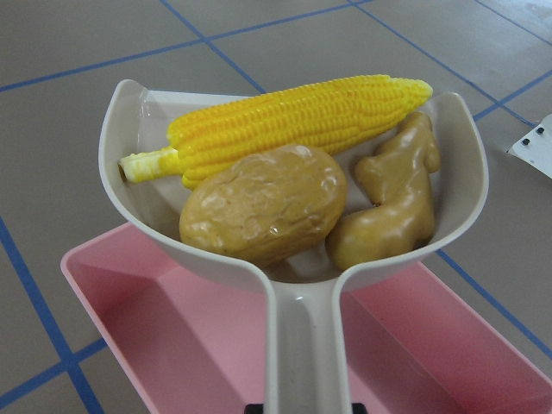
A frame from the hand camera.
Prompt: In terms of distance to the camera, which is greater: the spot at (147, 162) or the spot at (323, 311)?
Response: The spot at (147, 162).

Prompt: Give me the range from the camera to the spot at (461, 361).
Response: 14.4 inches.

Prompt: Could you estimate how far the spot at (84, 314) is from the camera?
Response: 14.7 inches.

Prompt: Which is farther out, the spot at (273, 49) or the spot at (125, 264)?
Response: The spot at (273, 49).

Prompt: Next, the distance between the spot at (105, 373) and the spot at (273, 49).
Response: 23.0 inches.

Prompt: Is the spot at (105, 373) less than 30 inches from the camera?
Response: Yes.

